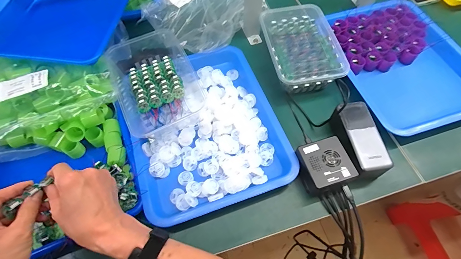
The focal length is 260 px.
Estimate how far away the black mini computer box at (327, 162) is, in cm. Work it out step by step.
Edges: (300, 177), (350, 159)
True span ≈ 9.1 cm
Span in pixels = sqrt((350 - 300)^2 + (177 - 159)^2) = 53 px
Depth = focal length * true span / span in pixels = 260 * 9.1 / 53 = 44.6 cm
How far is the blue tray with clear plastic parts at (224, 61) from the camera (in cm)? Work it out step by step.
Edges: (130, 162), (273, 111)
True span ≈ 28.7 cm
Span in pixels = sqrt((273 - 130)^2 + (162 - 111)^2) = 152 px
Depth = focal length * true span / span in pixels = 260 * 28.7 / 152 = 49.1 cm
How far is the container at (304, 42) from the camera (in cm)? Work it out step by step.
Edges: (291, 6), (319, 89)
True span ≈ 19.1 cm
Span in pixels = sqrt((319 - 291)^2 + (89 - 6)^2) = 88 px
Depth = focal length * true span / span in pixels = 260 * 19.1 / 88 = 56.4 cm
